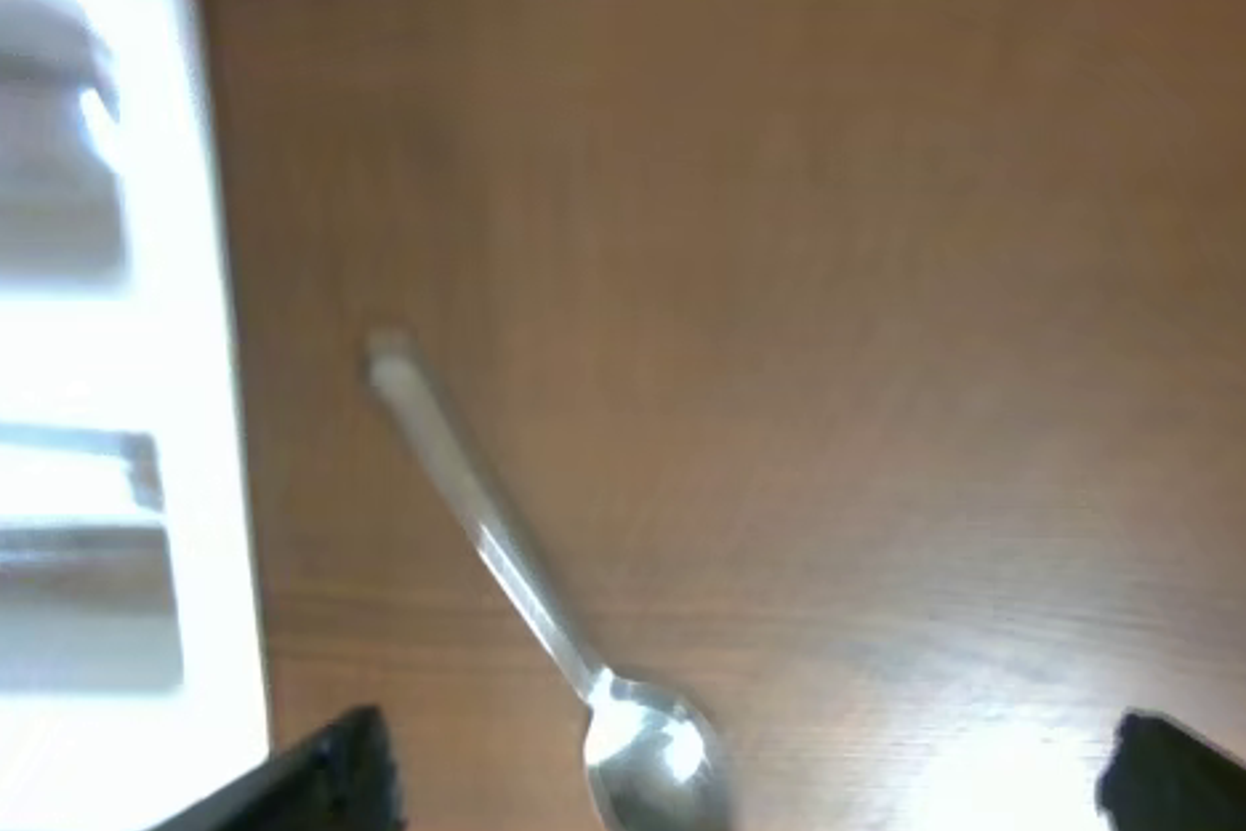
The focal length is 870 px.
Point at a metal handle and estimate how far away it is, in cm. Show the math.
Pixel: (400, 382)
Edge pixels: (373, 337), (592, 696)
Apparent size = √((592 − 373)² + (696 − 337)²) = 421 px
True size ≈ 13.1 cm
Depth = focal length × true size ÷ apparent size = 870 × 13.1 ÷ 421 = 27.1 cm
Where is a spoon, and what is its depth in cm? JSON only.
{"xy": [656, 760], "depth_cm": 28.5}
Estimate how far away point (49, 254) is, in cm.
24.3
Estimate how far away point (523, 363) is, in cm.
25.7
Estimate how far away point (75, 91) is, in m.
0.235
